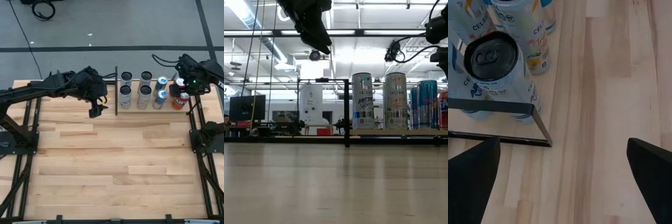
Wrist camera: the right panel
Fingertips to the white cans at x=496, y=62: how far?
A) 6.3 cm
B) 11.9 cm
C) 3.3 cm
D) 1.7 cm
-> B
